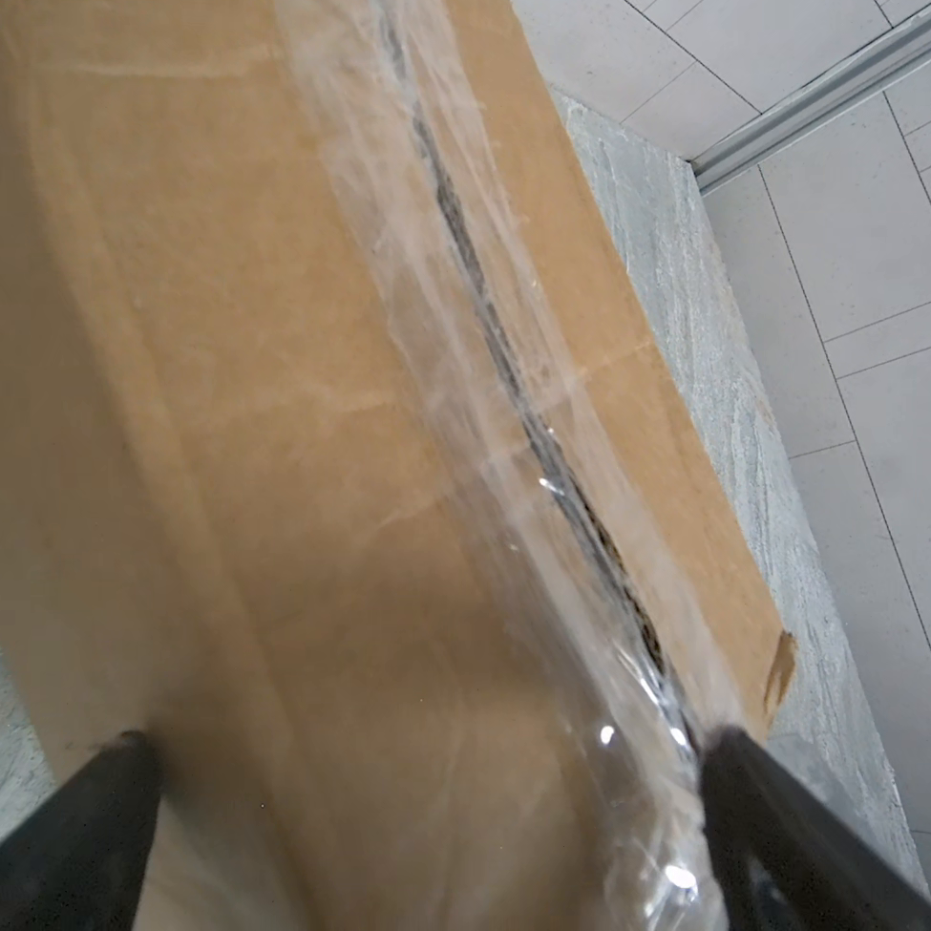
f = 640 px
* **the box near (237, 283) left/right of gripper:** left
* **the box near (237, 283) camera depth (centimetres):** 9
